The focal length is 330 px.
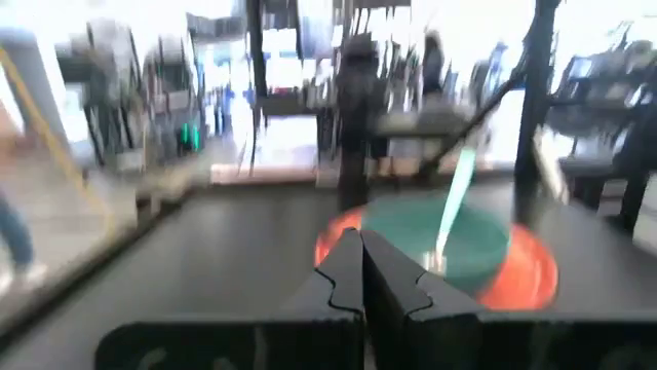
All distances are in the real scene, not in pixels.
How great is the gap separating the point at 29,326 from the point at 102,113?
4207 mm

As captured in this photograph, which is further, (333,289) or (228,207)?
(228,207)

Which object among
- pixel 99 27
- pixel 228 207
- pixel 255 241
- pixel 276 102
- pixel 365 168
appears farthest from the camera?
pixel 99 27

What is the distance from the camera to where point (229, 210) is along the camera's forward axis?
62.5 cm

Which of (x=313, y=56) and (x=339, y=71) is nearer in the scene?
(x=339, y=71)

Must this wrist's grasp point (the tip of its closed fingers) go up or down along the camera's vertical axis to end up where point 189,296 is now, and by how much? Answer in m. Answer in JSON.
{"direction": "down", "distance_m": 0.107}

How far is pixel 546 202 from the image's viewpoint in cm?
55.5

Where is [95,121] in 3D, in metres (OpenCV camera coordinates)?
(-2.684, -0.752, 3.752)

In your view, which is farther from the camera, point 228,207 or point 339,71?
point 228,207

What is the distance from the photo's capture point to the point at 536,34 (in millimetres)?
583

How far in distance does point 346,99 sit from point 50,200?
12.589 ft

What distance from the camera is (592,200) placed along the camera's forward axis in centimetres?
67.8

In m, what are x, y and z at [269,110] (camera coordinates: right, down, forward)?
(-0.213, -0.266, 1.144)

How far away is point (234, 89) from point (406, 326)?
4.681 meters

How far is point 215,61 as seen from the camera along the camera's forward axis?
4151 millimetres

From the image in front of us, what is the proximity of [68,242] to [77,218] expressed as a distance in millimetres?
568

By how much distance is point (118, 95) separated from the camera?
3.771m

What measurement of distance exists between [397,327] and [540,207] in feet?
1.897

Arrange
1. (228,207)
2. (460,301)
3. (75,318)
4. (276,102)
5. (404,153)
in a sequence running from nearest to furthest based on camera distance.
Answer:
(460,301)
(75,318)
(228,207)
(404,153)
(276,102)

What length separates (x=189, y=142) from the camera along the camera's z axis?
4.223 meters

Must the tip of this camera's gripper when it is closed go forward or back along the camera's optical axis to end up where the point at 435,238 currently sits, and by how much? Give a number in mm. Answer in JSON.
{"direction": "forward", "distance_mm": 282}

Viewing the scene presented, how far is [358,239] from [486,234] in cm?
30.2

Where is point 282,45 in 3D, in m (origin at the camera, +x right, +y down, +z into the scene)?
(-0.157, -0.459, 1.071)

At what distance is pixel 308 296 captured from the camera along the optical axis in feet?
0.208

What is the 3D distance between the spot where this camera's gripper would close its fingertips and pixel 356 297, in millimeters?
46

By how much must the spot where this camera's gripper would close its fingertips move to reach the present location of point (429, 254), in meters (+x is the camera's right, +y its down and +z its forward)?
(0.102, 0.057, 0.268)

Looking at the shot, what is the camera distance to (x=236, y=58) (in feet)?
13.904
